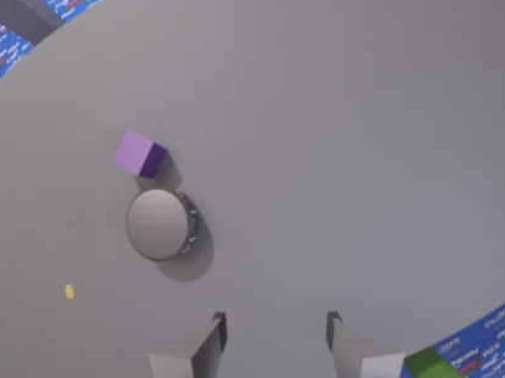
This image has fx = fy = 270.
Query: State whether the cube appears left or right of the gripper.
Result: left
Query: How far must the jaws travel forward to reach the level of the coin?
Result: 14.5 centimetres
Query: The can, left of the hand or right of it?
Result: left
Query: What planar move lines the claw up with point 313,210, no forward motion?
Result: 4.3 centimetres right and 6.6 centimetres up
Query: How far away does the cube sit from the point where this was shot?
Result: 26.5 centimetres
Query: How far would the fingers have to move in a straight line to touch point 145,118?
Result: 29.8 centimetres
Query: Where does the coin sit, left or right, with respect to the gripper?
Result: left
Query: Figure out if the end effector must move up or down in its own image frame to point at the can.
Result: up
